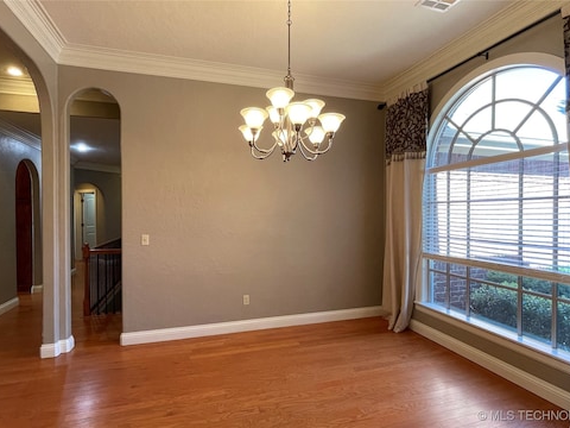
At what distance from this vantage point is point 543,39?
2.48m

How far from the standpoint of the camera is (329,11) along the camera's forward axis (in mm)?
2615

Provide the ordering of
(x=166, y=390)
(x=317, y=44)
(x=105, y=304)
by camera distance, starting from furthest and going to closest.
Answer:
(x=105, y=304), (x=317, y=44), (x=166, y=390)

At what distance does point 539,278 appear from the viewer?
101 inches

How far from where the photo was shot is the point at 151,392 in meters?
2.50

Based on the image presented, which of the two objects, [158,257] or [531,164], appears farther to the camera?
[158,257]

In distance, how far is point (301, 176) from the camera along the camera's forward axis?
13.2 ft

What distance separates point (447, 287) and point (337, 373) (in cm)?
164

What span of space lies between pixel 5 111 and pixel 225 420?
441 cm

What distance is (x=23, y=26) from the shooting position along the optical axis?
2504 millimetres

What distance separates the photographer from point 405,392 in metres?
2.54

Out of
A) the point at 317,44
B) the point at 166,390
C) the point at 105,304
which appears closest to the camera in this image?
the point at 166,390

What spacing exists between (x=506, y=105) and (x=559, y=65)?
0.55 meters

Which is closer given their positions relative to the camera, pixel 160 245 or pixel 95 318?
pixel 160 245

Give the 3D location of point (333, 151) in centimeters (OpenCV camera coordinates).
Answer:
(62, -81, 415)

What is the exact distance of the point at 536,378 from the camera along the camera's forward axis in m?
2.56

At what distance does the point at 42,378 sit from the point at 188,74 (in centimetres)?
322

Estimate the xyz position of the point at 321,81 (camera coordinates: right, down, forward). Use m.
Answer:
(0.44, -1.64, 3.98)

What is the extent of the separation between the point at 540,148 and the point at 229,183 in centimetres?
291

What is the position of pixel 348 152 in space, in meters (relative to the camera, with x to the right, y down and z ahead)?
(0.83, -0.81, 4.22)

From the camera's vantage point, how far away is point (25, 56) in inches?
103

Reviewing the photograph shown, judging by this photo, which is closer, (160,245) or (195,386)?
(195,386)

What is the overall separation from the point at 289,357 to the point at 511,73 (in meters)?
3.30
